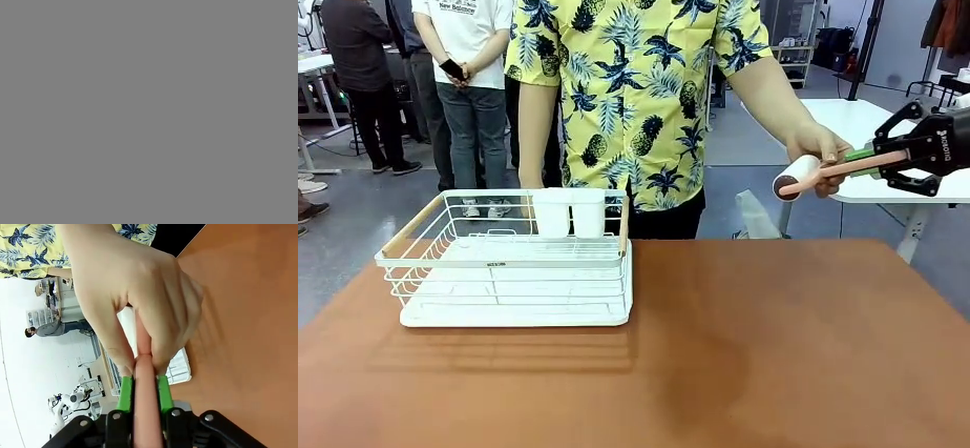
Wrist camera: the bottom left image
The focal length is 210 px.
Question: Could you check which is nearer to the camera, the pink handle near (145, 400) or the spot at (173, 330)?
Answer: the pink handle near (145, 400)

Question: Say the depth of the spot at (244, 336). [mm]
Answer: approx. 403 millimetres

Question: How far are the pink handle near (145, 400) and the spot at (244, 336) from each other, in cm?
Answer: approx. 33.9 centimetres

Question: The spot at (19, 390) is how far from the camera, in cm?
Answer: approx. 431.6 centimetres

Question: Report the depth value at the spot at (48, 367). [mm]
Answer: approx. 4838 millimetres

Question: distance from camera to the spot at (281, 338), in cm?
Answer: approx. 32.4 centimetres

